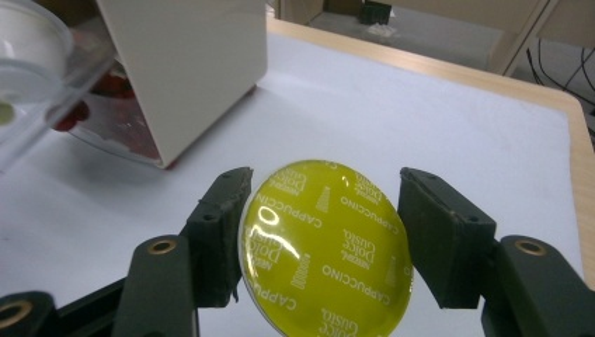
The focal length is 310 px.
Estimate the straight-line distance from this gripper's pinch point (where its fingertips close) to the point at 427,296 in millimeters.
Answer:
132

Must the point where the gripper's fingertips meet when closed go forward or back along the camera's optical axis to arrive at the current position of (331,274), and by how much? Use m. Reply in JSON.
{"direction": "back", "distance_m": 0.033}

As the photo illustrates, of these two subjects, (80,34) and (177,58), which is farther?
(177,58)

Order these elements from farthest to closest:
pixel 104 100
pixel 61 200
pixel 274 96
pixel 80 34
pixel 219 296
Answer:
pixel 274 96
pixel 61 200
pixel 104 100
pixel 80 34
pixel 219 296

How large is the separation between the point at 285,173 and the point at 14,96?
138 mm

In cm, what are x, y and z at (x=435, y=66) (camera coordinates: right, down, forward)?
(19.7, -14.4, 43.1)

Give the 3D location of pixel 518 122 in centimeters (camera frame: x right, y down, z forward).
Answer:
(23.2, -4.8, 31.8)

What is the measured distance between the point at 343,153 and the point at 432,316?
0.468 feet

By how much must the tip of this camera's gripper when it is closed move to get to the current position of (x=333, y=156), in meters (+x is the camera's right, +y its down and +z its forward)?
(0.023, -0.017, 0.159)

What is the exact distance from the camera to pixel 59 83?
0.148 m

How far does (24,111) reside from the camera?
145 millimetres

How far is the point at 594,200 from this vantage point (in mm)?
256

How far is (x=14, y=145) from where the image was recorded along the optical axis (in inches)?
5.69

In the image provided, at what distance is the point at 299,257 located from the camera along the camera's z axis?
7.9 cm

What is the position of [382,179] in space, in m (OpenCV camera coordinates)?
(0.072, 0.009, 0.257)

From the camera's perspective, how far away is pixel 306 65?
374mm

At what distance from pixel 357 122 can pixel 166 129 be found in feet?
0.582

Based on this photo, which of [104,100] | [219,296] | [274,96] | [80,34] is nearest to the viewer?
[219,296]

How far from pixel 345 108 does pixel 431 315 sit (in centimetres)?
20.4

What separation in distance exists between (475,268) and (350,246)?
0.099 feet

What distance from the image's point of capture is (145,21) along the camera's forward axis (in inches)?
6.63

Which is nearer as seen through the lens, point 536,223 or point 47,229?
point 47,229

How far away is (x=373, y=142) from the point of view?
0.940ft

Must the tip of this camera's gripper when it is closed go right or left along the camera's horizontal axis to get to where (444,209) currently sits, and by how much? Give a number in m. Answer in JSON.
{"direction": "right", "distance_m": 0.028}

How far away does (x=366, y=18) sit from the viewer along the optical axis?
205.1cm

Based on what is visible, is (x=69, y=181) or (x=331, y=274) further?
(x=69, y=181)

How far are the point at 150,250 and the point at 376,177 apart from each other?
0.216 m
